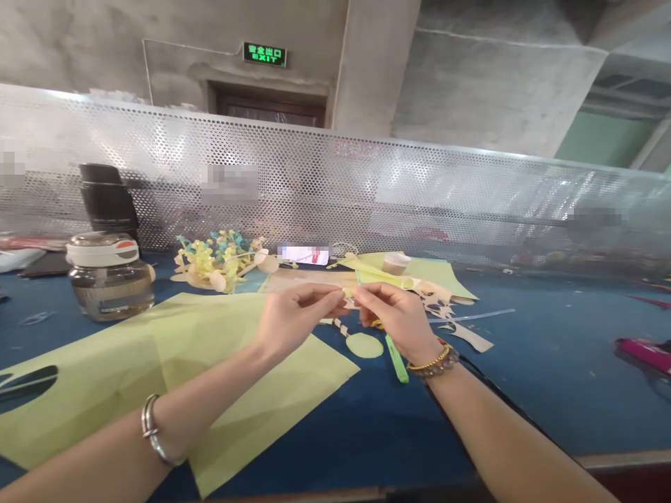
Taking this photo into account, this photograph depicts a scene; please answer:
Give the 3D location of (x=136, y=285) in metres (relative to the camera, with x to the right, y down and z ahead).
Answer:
(-0.333, 0.076, 0.362)

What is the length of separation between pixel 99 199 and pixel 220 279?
1.336ft

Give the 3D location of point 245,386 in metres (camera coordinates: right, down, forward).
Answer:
(-0.079, 0.156, 0.191)

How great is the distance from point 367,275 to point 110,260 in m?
0.501

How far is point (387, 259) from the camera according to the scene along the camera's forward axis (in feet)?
1.963

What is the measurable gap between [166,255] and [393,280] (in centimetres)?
64.5

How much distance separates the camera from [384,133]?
1.754 m

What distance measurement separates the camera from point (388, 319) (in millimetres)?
236

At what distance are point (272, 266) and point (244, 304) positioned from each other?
0.226m

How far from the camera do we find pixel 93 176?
49.1cm

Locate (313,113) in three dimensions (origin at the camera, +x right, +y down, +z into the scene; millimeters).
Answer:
(-190, -1576, 1879)

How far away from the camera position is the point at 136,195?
1.919 ft

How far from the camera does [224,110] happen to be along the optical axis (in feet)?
6.008

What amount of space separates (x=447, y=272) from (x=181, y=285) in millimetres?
716

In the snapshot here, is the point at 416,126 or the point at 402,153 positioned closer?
the point at 402,153

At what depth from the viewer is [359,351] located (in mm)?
326

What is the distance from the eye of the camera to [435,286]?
51.0 centimetres

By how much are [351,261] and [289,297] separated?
44.3 cm

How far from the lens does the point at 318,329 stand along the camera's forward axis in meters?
0.367
